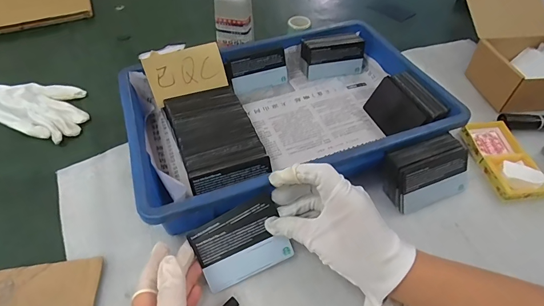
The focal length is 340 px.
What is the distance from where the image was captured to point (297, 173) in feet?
0.985

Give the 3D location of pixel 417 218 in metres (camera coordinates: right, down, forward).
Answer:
(0.157, 0.071, 0.366)

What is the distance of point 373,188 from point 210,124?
20.0cm

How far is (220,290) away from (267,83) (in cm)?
31.0

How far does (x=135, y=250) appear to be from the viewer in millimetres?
345

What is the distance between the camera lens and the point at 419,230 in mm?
357

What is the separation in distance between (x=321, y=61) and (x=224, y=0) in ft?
0.549

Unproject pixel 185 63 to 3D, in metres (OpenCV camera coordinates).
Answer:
(-0.105, -0.109, 0.412)

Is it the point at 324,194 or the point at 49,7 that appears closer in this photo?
the point at 324,194

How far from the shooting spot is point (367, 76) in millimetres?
522

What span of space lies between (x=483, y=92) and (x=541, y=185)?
181 mm

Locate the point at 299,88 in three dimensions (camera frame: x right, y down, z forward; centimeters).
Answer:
(4.1, -9.6, 50.7)

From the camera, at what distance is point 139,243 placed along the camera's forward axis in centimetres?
35.1

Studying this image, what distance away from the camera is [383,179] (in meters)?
0.387

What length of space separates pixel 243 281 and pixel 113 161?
0.224m

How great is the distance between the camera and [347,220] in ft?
0.919

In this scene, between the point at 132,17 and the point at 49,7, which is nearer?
the point at 132,17

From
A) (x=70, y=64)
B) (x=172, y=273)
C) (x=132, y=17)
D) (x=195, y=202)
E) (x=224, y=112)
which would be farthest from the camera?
(x=132, y=17)

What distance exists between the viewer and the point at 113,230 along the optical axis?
36.0cm

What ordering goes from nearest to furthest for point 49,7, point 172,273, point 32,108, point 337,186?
point 172,273 → point 337,186 → point 32,108 → point 49,7

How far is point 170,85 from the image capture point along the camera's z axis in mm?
414

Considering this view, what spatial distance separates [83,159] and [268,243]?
271 millimetres

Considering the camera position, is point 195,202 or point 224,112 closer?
point 195,202
